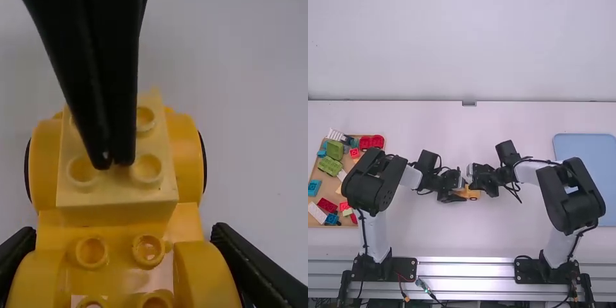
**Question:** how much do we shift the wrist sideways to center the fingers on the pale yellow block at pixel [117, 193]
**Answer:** left: 0.002 metres

